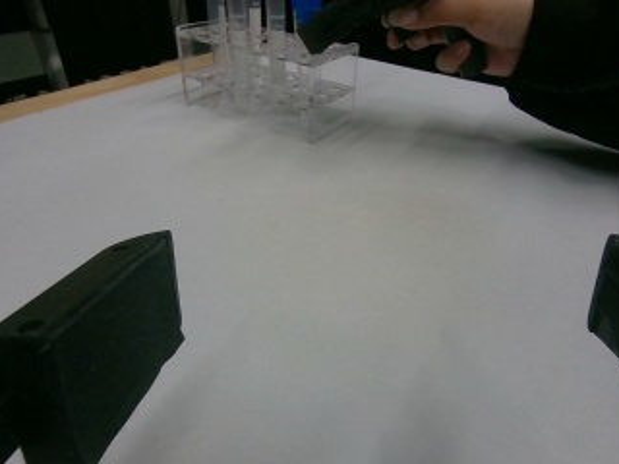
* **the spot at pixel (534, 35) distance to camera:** 31.1 cm.
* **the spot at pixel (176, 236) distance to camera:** 26.8 cm.
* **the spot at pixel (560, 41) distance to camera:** 30.9 cm.
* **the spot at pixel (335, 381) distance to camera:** 18.6 cm.
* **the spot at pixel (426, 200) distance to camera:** 31.1 cm.
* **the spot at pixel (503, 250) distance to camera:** 26.3 cm.
